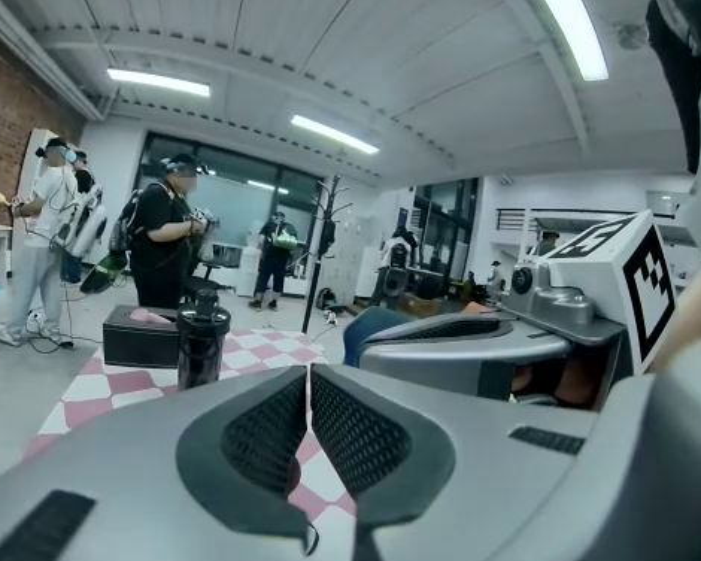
In this picture, how far from the camera is the surface at (111, 205)? Answer in a sentence. -> The surface at (111, 205) is at a depth of 8 ft.
which is deeper the surface at (318, 284) or the surface at (428, 258)
Answer in a sentence. -> From the camera's viewpoint, the farther of the surface at (318, 284) and the surface at (428, 258) is the surface at (428, 258).
Checking: how far is the surface at (324, 282) from my camera right now? Answer in a sentence. -> The distance between the lens and the surface at (324, 282) is 14 ft.
